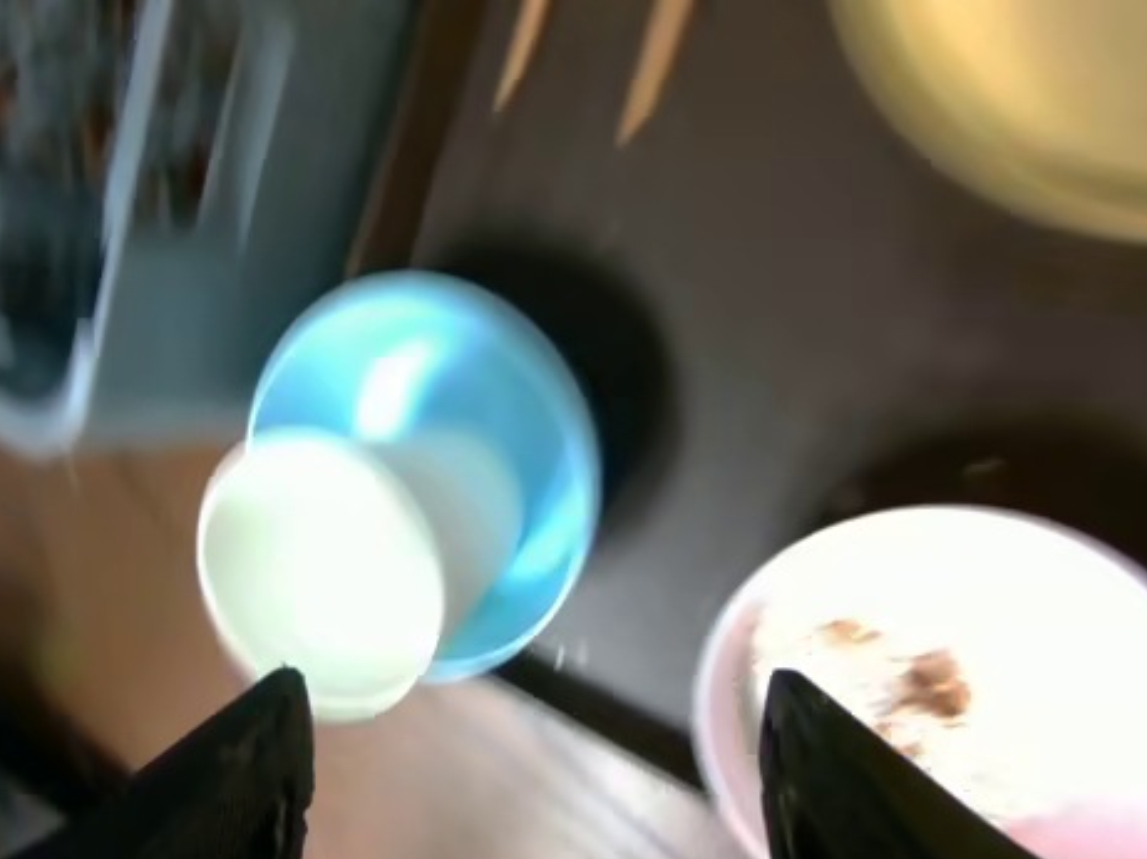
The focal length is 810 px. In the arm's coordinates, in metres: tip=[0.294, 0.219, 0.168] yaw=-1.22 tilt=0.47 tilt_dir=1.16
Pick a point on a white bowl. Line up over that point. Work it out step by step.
White bowl: at (1043, 607)
Where the gripper would land: (719, 496)
Gap right in the image ≈ 0.090 m
Gap up in the image ≈ -0.024 m
Image right, in the arm's axes = (cos(yaw), sin(yaw)) = (cos(-1.22), sin(-1.22)) = (0.344, -0.939)
Image up, in the arm's axes = (-sin(yaw), cos(yaw)) = (0.939, 0.344)
Move = gap right * image right + gap up * image up = 0.090 * (0.344, -0.939) + (-0.024) * (0.939, 0.344) = (0.008, -0.093) m
Target = tip + move = (0.294, 0.219) + (0.008, -0.093) = (0.302, 0.126) m
Distance to move = sqrt(0.008^2 + (-0.093)^2) = 0.093 m
Lined up to begin with (within 0.02 m)? 0.093 >= 0.02, so no
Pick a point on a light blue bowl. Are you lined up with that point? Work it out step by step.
Light blue bowl: at (410, 358)
Where the gripper would land: (719, 496)
Gap right in the image ≈ -0.100 m
Gap up in the image ≈ 0.044 m
Image right, in the arm's axes = (cos(yaw), sin(yaw)) = (cos(-1.22), sin(-1.22)) = (0.344, -0.939)
Image up, in the arm's axes = (-sin(yaw), cos(yaw)) = (0.939, 0.344)
Move = gap right * image right + gap up * image up = -0.100 * (0.344, -0.939) + 0.044 * (0.939, 0.344) = (0.007, 0.109) m
Target = tip + move = (0.294, 0.219) + (0.007, 0.109) = (0.301, 0.328) m
Distance to move = sqrt(0.007^2 + 0.109^2) = 0.109 m
Lined up (within 0.02 m)? 0.109 >= 0.02, so no
